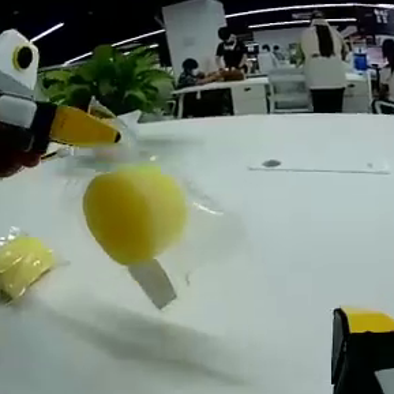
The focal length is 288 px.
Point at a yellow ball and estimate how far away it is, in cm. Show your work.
Location: (132, 213)
Edges: (95, 240), (175, 180)
Size in the image = √((175 - 95)² + (240 - 180)²) = 100 px
Physical size ≈ 7.3 cm
Depth = focal length × physical size / size in the image = 288 × 7.3 / 100 = 21.0 cm
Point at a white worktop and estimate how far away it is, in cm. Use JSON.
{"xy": [380, 262], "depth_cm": 24.4}
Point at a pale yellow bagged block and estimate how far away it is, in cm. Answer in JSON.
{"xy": [18, 262], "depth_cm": 32.8}
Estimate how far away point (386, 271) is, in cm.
23.0
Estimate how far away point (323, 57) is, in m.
2.108
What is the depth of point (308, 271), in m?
0.271
